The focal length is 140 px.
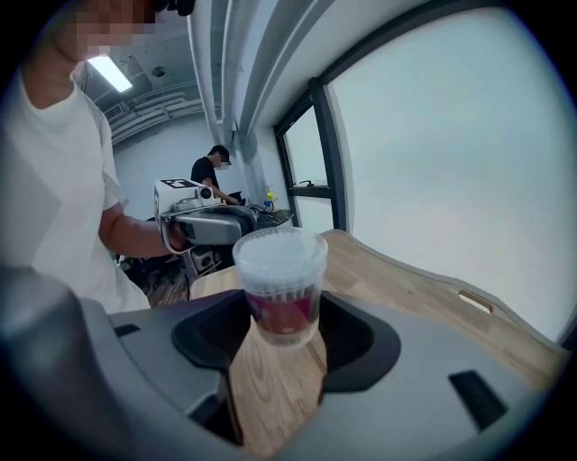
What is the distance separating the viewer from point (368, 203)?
0.843m

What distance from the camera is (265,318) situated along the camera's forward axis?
0.074 m

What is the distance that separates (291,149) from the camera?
4.895 feet

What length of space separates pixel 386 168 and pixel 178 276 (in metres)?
2.846

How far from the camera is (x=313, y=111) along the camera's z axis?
918 mm

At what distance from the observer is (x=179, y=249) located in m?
0.166

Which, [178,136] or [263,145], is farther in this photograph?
[178,136]

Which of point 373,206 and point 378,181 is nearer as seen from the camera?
point 378,181

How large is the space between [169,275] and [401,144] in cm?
322.1

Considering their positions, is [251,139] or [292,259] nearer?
[292,259]

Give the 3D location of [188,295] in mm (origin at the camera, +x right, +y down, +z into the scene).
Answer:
(-1248, 870, 1391)

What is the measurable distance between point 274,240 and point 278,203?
68.07 inches

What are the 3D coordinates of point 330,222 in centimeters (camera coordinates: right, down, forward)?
(41.1, -4.4, 125.3)

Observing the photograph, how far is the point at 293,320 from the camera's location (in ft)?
0.238

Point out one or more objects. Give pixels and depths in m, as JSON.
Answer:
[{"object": "cotton swab container", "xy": [281, 289], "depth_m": 0.062}]

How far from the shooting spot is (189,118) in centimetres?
174.5

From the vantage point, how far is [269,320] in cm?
7.4

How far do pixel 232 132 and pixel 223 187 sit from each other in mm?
936
